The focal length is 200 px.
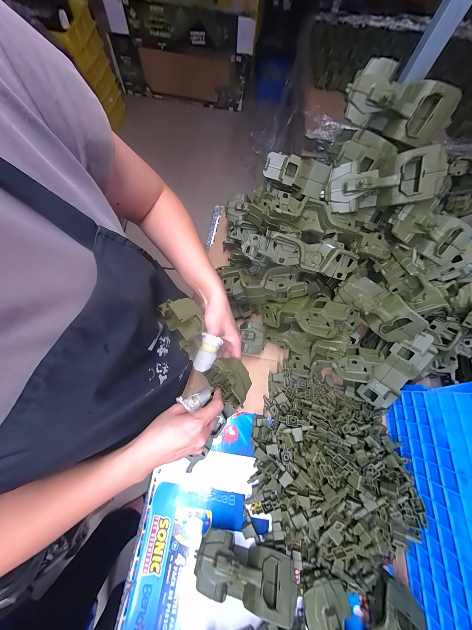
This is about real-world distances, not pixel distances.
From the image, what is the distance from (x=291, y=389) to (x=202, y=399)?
10.33 inches

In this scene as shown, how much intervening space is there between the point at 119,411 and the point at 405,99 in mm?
651

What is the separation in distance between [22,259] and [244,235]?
17.37 inches

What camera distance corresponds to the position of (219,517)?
1.393ft

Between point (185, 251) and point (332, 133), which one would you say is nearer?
point (185, 251)

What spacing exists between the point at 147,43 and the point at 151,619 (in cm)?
322.7

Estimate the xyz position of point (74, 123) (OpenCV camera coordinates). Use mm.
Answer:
(-136, -161, 171)

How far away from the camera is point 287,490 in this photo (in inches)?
15.72

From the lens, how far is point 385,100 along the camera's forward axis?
336 millimetres

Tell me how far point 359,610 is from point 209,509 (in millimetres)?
331

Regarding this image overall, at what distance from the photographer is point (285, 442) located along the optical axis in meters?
0.437

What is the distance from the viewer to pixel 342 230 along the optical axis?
0.371 meters

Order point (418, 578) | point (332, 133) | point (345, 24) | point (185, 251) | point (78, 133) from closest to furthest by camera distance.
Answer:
point (78, 133), point (185, 251), point (418, 578), point (332, 133), point (345, 24)

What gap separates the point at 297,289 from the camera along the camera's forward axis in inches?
16.85

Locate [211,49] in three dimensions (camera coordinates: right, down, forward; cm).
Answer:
(-20.4, -220.9, 169.4)

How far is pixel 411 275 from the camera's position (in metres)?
0.360

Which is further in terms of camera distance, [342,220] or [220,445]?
[220,445]

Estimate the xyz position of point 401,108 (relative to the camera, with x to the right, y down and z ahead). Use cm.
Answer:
(28.6, -35.7, 35.3)

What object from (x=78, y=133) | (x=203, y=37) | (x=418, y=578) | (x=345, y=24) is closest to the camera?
(x=78, y=133)

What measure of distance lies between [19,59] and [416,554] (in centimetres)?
82.2

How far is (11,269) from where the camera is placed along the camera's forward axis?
0.441ft

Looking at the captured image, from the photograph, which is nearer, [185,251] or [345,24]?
[185,251]

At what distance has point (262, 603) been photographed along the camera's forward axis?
1.092 feet
